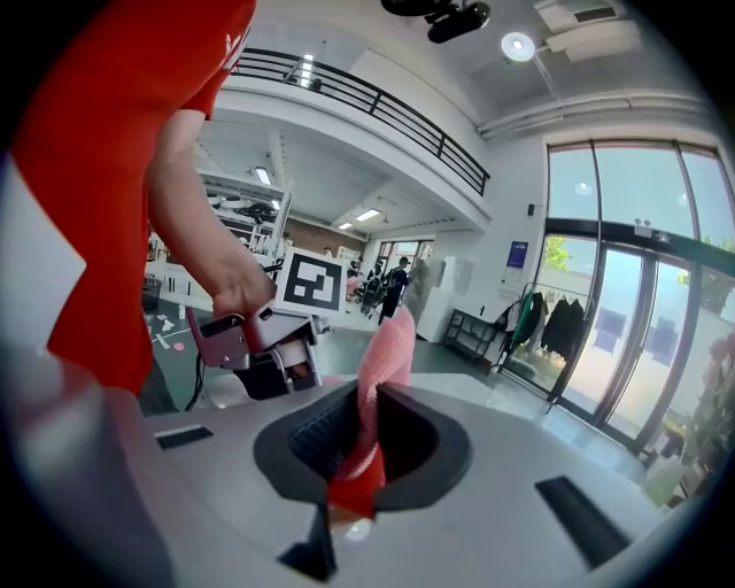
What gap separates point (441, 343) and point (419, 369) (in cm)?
134.0

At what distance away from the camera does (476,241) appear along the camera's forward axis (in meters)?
2.953

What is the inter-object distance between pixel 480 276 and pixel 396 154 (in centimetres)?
239.7

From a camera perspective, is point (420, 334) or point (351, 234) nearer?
point (420, 334)

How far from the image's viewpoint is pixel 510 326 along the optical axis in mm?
1978

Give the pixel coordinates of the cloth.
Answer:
(387,346)

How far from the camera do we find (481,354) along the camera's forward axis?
7.963 ft

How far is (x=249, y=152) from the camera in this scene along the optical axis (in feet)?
7.623

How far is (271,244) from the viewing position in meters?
1.812

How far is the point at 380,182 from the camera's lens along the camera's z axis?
2.825m

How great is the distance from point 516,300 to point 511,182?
87.60 inches

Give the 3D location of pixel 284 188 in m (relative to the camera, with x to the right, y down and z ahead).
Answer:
(-0.955, -1.198, 1.658)

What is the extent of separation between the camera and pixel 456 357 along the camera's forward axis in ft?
8.450

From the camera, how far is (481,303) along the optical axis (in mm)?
2669

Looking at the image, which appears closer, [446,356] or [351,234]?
[446,356]

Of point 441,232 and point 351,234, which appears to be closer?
point 441,232

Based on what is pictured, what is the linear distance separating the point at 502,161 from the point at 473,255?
2149mm

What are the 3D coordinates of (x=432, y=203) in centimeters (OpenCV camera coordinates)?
(127.9, -184.5, 314.6)
